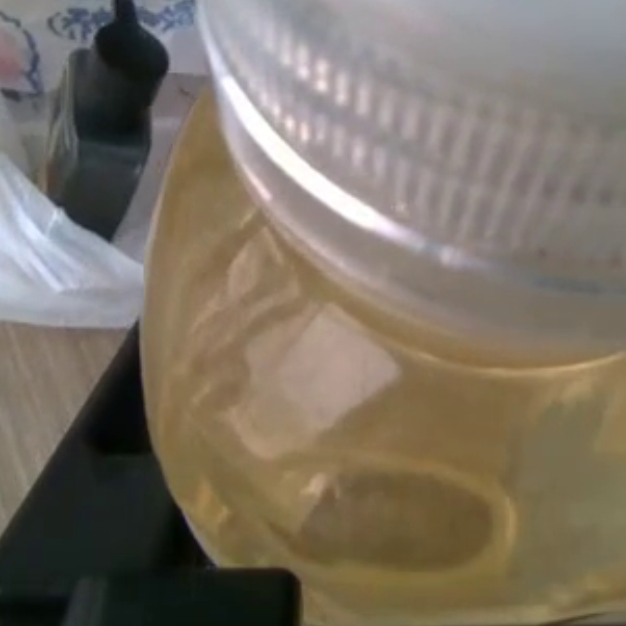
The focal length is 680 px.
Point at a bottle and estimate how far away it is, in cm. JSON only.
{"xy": [115, 73], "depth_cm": 27.1}
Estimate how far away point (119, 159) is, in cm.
29.2
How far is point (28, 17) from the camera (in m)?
0.392
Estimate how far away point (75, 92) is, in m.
0.285
